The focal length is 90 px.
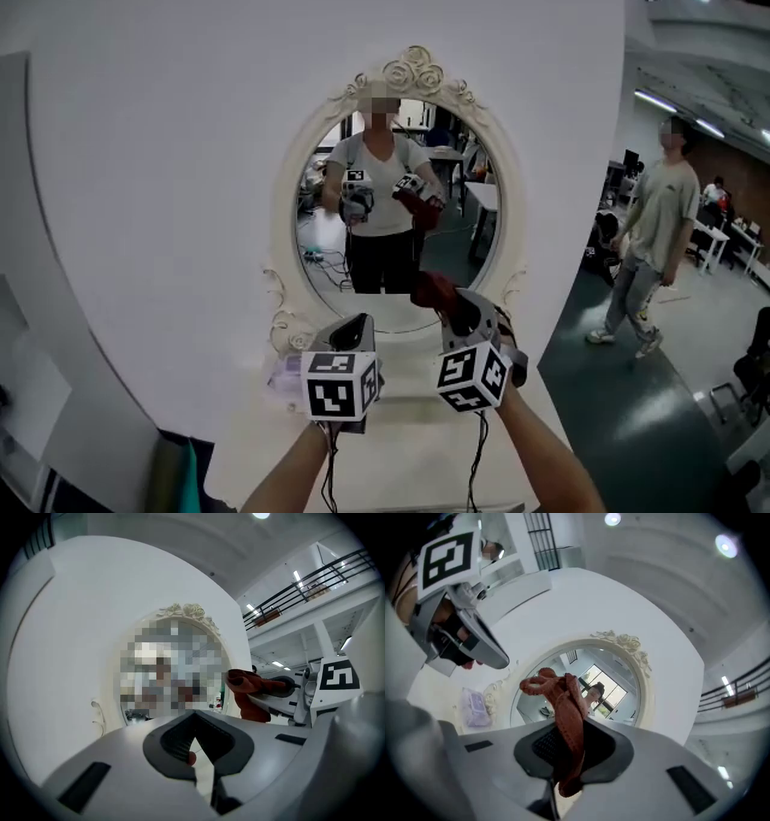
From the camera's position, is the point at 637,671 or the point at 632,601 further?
the point at 632,601

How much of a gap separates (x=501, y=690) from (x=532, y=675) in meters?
0.161

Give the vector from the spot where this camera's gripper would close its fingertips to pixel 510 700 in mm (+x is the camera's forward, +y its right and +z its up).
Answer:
(216, -280, -83)

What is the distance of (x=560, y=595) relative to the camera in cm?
71.1

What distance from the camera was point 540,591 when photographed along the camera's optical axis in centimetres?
84.7

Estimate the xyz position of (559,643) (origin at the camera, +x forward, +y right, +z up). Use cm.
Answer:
(39.3, -7.9, 11.2)

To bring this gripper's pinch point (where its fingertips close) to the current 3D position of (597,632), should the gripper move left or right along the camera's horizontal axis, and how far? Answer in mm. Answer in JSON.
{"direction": "right", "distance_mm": 95}

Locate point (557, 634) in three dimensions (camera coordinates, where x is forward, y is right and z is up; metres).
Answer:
(0.428, -0.100, 0.168)

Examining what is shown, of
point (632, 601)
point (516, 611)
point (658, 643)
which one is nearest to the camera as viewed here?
point (658, 643)

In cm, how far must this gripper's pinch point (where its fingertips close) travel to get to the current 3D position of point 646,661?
33.2

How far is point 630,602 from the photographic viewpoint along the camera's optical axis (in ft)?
1.863

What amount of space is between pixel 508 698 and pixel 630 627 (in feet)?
2.215

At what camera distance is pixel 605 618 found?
457 mm

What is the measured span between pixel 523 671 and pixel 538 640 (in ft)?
0.563

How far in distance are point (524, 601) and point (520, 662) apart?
3.032ft

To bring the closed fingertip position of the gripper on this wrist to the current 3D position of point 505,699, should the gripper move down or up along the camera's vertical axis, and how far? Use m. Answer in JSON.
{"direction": "down", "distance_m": 0.080}

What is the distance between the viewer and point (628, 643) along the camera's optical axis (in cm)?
33.3

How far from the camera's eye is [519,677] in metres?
0.346

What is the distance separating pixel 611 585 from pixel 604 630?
2.780ft

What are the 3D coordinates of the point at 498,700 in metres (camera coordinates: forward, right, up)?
(0.313, -0.343, -0.140)

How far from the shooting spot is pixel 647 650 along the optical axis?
1.138ft

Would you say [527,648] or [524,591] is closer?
[527,648]

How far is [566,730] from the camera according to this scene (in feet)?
0.247

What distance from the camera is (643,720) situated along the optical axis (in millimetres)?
222

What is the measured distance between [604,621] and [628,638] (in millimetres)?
179

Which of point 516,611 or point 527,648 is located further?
point 516,611

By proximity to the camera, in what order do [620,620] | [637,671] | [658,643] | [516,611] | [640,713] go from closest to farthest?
1. [640,713]
2. [637,671]
3. [658,643]
4. [620,620]
5. [516,611]
